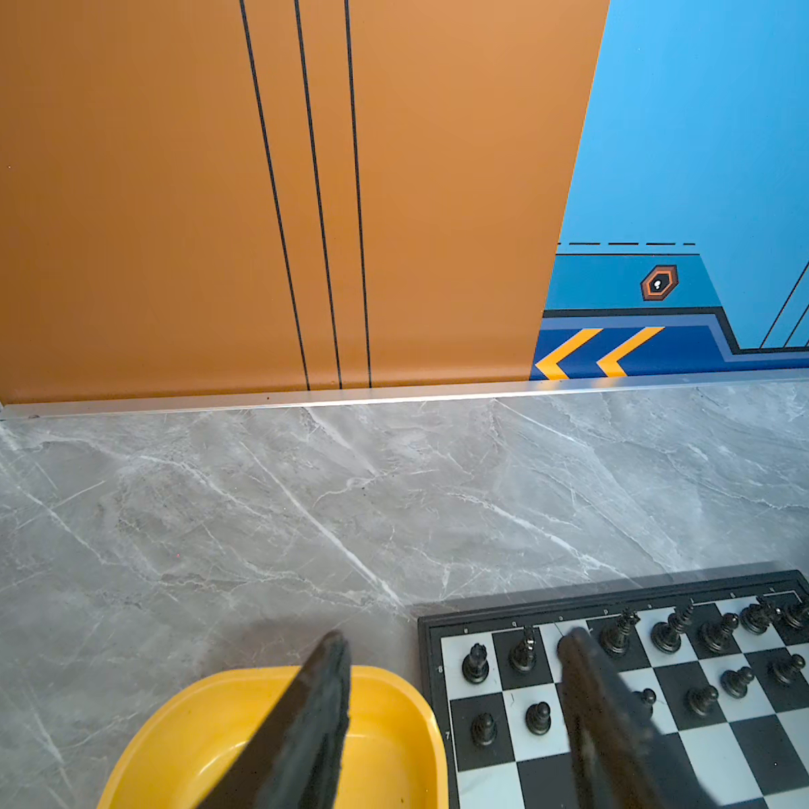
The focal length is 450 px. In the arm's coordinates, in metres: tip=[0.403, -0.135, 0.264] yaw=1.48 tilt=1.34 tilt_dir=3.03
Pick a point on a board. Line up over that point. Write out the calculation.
Board: at (803, 745)
Spot straight below the gripper: below the picture
Error right in the picture ~ 0.245 m
Error up in the picture ~ 0.046 m
Picture right, in the arm's axes = (cos(yaw), sin(yaw)) = (cos(1.48), sin(1.48)) = (0.091, 0.996)
Picture up, in the arm's axes = (-sin(yaw), cos(yaw)) = (-0.996, 0.091)
Move = error right * picture right + error up * picture up = 0.245 * (0.091, 0.996) + 0.046 * (-0.996, 0.091) = (-0.024, 0.248) m
Goal = tip + move = (0.403, -0.135) + (-0.024, 0.248) = (0.379, 0.113) m
Distance to move = sqrt((-0.024)**2 + 0.248**2) = 0.249 m
Lined up to begin with (within 0.02 m)? 0.249 >= 0.02, so no
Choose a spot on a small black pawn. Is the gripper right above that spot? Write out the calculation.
Small black pawn: at (474, 661)
Spot straight below the gripper: below the picture
Error right in the picture ~ 0.035 m
Error up in the picture ~ 0.082 m
Picture right, in the arm's axes = (cos(yaw), sin(yaw)) = (cos(1.48), sin(1.48)) = (0.091, 0.996)
Picture up, in the arm's axes = (-sin(yaw), cos(yaw)) = (-0.996, 0.091)
Move = error right * picture right + error up * picture up = 0.035 * (0.091, 0.996) + 0.082 * (-0.996, 0.091) = (-0.078, 0.042) m
Goal = tip + move = (0.403, -0.135) + (-0.078, 0.042) = (0.325, -0.093) m
Distance to move = sqrt((-0.078)**2 + 0.042**2) = 0.089 m
Lined up (within 0.02 m)? 0.089 >= 0.02, so no
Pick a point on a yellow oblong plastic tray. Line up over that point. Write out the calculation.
Yellow oblong plastic tray: at (173, 762)
Spot straight below the gripper: below the picture
Error right in the picture ~ -0.134 m
Error up in the picture ~ 0.033 m
Picture right, in the arm's axes = (cos(yaw), sin(yaw)) = (cos(1.48), sin(1.48)) = (0.091, 0.996)
Picture up, in the arm's axes = (-sin(yaw), cos(yaw)) = (-0.996, 0.091)
Move = error right * picture right + error up * picture up = -0.134 * (0.091, 0.996) + 0.033 * (-0.996, 0.091) = (-0.045, -0.130) m
Goal = tip + move = (0.403, -0.135) + (-0.045, -0.130) = (0.358, -0.265) m
Distance to move = sqrt((-0.045)**2 + (-0.130)**2) = 0.138 m
Lined up to begin with (within 0.02 m)? 0.138 >= 0.02, so no
